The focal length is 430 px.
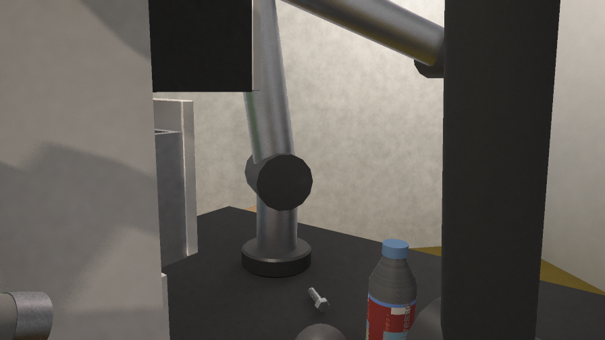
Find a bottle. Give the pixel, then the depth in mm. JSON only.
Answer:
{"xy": [391, 294], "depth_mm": 477}

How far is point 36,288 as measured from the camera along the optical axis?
29.1cm

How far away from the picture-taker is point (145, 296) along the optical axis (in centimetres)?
36.6

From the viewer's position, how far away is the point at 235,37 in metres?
0.428

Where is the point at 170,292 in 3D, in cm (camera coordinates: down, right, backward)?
(19.7, -21.2, -68.4)

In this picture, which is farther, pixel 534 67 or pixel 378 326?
pixel 378 326

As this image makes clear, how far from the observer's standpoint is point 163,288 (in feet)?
1.284

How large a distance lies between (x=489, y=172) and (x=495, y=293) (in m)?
0.089

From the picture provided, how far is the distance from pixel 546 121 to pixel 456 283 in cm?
13.1

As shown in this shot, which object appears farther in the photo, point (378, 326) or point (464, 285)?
point (378, 326)

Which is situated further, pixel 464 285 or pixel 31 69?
pixel 464 285

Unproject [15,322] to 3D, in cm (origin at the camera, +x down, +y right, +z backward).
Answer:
(7.2, -13.6, -20.2)

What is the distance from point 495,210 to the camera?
11.25 inches

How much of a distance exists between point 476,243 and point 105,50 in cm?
29.8

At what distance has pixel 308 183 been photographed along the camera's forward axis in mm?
733

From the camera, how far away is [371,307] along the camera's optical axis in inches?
19.63

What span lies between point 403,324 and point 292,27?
97.87 inches

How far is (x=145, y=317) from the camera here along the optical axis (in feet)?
1.210

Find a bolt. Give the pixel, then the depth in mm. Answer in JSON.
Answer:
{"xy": [319, 301], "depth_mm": 629}
